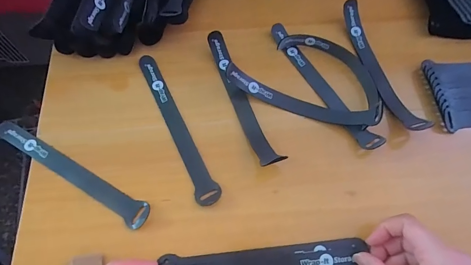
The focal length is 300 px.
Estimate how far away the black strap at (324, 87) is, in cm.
37.6
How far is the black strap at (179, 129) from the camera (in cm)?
35.1
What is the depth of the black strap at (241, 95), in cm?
36.0
